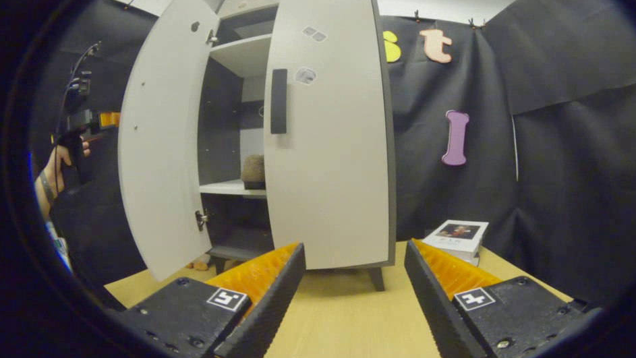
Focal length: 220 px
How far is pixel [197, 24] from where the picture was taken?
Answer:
37.9 centimeters.
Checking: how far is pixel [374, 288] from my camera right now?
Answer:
48.6 centimeters.
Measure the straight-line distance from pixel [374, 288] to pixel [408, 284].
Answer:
9.0 centimeters.
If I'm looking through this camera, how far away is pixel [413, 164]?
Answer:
91.4 centimeters.
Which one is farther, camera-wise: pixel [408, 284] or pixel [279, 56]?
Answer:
Pixel [408, 284].
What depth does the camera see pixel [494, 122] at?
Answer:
76.5 centimeters.
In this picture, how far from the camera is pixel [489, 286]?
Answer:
6.2 centimeters.
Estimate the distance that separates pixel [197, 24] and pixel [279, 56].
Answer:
32.0 centimeters.
